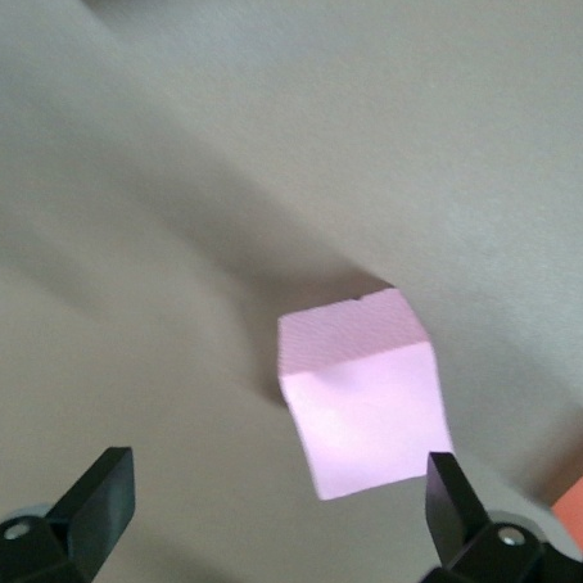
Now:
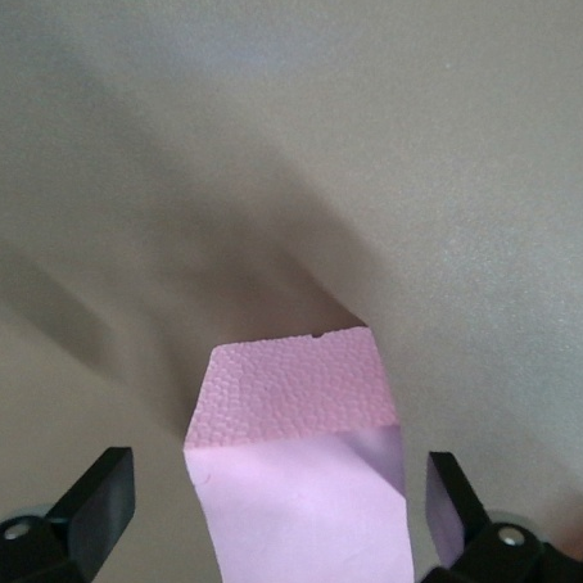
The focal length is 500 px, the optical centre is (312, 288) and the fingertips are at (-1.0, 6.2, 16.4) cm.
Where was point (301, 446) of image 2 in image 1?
[361, 365]
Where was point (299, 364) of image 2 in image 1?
[349, 317]
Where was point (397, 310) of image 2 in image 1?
[416, 272]
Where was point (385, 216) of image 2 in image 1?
[399, 201]
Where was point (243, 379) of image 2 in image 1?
[309, 332]
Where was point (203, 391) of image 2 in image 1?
[281, 343]
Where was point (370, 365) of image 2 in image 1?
[402, 310]
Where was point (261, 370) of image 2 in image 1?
[321, 325]
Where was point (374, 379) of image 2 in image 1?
[407, 318]
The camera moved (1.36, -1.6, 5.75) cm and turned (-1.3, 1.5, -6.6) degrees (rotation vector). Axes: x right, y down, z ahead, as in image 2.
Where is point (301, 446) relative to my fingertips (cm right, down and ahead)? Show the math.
In image 1: (361, 365)
Lens distortion: small
Without the rotation = (361, 365) rotated by (1.3, -1.5, 6.6) degrees = (339, 358)
Disparity in y = 358 - 446 = -88 px
Pixels from centre = 358 - 288 = 70 px
Depth = (focal length × move down - pixels from centre × move ahead) / disparity = (500 × (-1.6) - 70 × 5.75) / (-88) = (-800 - 402.5) / (-88) = -1202.5 / (-88) = 13.7 cm
Right of the camera = (x - centre x) × depth / focal length = (301 - 312) × 13.7 / 500 = -0.3 cm
Down from the camera = (y - centre y) × depth / focal length = (446 - 288) × 13.7 / 500 = 4.3 cm
Offset = (right, down, depth) - fingertips = (-0.3, 4.3, 13.7) - (-1.0, 6.2, 16.4) = (0.7, -1.9, -2.7) cm
Between the fingers? no
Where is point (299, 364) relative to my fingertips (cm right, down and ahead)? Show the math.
In image 1: (349, 317)
Lens distortion: small
Without the rotation = (349, 317) rotated by (1.3, -1.5, 6.6) degrees = (333, 309)
Disparity in y = 309 - 364 = -55 px
Pixels from centre = 309 - 288 = 21 px
Depth = (focal length × move down - pixels from centre × move ahead) / disparity = (500 × (-1.6) - 21 × 5.75) / (-55) = (-800 - 120.75) / (-55) = -920.75 / (-55) = 16.7 cm
Right of the camera = (x - centre x) × depth / focal length = (299 - 312) × 16.7 / 500 = -0.4 cm
Down from the camera = (y - centre y) × depth / focal length = (364 - 288) × 16.7 / 500 = 2.5 cm
Offset = (right, down, depth) - fingertips = (-0.4, 2.5, 16.7) - (-1.0, 6.2, 16.4) = (0.6, -3.7, 0.3) cm
Between the fingers? no
